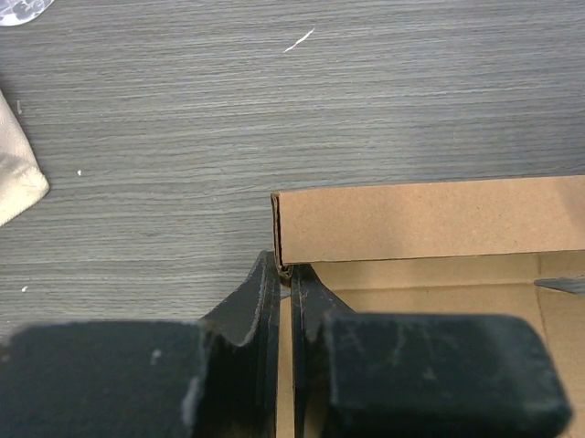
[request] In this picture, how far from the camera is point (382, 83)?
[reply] 0.216 m.
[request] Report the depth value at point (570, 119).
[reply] 0.202 m.
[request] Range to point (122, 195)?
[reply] 0.208 m.
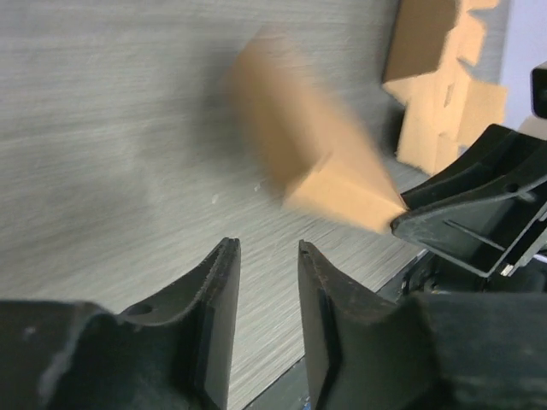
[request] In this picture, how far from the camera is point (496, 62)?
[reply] 0.565 m.
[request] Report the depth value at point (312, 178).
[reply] 0.144 m.
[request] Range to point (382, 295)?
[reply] 0.409 m.
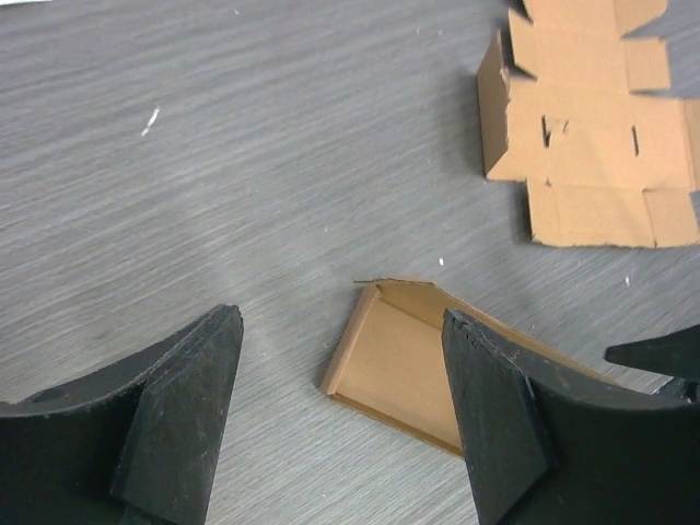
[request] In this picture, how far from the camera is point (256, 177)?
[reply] 0.316 m.
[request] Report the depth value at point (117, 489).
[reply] 0.069 m.
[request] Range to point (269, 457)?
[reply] 0.290 m.
